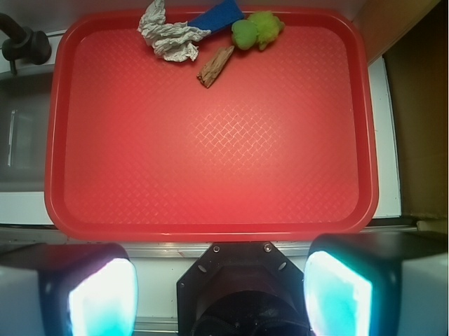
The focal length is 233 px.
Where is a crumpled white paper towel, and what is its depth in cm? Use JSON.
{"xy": [168, 34], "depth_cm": 28.4}
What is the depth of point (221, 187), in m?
0.288
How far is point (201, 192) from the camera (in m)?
0.289
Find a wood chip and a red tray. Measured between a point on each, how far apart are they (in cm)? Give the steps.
Wood chip: at (215, 66), depth ≈ 28.9 cm
Red tray: at (210, 155), depth ≈ 29.2 cm
Gap across the image ≈ 11.3 cm
Depth gap = 29.2 - 28.9 = 0.3 cm
Distance = √(gap across the image² + depth gap²) = √(11.3² + 0.3²) = 11.3 cm
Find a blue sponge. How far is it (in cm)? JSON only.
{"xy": [216, 15], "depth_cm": 28.7}
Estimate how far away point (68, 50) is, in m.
0.304
